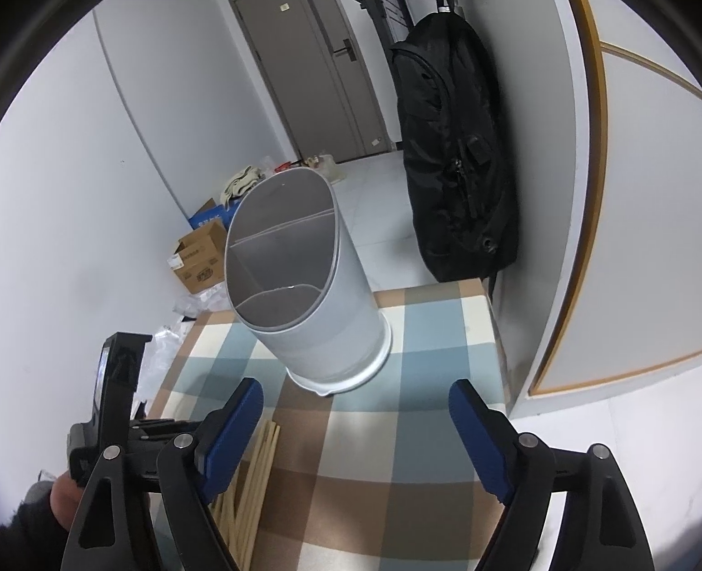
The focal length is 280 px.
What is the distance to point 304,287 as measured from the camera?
0.197 meters

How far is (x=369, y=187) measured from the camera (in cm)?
169.0

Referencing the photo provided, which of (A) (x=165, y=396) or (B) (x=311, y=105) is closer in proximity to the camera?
(A) (x=165, y=396)

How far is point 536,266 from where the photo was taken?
0.320 meters

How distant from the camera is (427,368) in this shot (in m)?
0.237

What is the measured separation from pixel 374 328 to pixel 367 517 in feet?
0.518

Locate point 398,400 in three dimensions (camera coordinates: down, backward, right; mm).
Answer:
(98, -224, 41)

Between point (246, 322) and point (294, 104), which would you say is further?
point (294, 104)

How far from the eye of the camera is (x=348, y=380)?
23.8cm

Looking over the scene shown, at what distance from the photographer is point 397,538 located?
0.134 m

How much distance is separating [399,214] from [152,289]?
1179 millimetres

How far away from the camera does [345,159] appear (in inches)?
92.25

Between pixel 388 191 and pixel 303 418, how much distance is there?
4.932ft

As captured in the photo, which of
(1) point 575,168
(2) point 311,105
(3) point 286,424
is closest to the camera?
(1) point 575,168

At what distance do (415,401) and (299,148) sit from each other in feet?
8.384

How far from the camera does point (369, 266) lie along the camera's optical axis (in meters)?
1.082

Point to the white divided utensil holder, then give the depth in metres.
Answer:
(313,318), 0.186 metres

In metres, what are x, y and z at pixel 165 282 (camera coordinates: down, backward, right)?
(-0.028, -1.056, -0.827)
